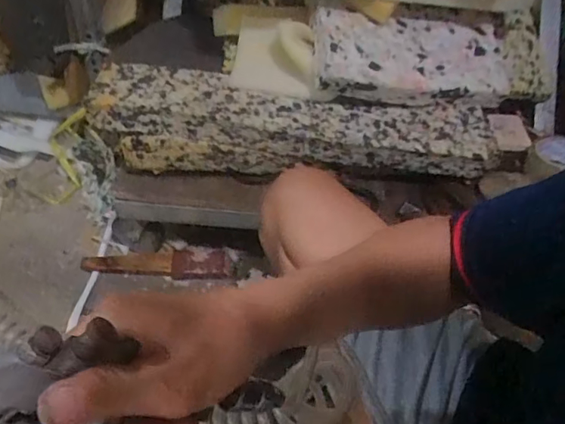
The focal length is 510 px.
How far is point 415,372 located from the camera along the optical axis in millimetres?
523

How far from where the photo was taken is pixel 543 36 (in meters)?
1.077

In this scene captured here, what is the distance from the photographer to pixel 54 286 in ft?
3.159

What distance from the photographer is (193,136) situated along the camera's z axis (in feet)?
2.744

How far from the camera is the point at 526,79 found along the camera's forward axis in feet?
3.230

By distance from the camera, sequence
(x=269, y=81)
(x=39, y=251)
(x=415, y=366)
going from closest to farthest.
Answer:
1. (x=415, y=366)
2. (x=269, y=81)
3. (x=39, y=251)

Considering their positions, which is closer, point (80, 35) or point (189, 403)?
point (189, 403)

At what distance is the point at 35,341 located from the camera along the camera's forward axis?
21.5cm

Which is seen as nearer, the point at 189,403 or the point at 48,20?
the point at 189,403

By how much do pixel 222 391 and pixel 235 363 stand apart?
1.4 cm

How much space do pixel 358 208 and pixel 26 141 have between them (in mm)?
884

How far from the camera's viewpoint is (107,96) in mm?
817

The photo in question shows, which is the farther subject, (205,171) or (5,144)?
(5,144)

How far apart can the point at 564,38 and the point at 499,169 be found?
1.431ft

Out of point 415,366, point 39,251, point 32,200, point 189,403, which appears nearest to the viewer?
point 189,403

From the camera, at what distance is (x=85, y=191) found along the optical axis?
3.693ft

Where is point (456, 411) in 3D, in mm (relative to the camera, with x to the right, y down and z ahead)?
(168, 193, 493)

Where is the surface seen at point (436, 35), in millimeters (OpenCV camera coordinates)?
(274, -313, 904)

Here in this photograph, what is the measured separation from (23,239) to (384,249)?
86.7cm

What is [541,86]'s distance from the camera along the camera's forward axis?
101.4 centimetres

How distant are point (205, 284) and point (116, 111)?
1.161 ft

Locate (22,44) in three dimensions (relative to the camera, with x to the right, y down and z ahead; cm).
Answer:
(-53.1, -34.2, 103.9)

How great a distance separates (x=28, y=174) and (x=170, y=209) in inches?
19.18
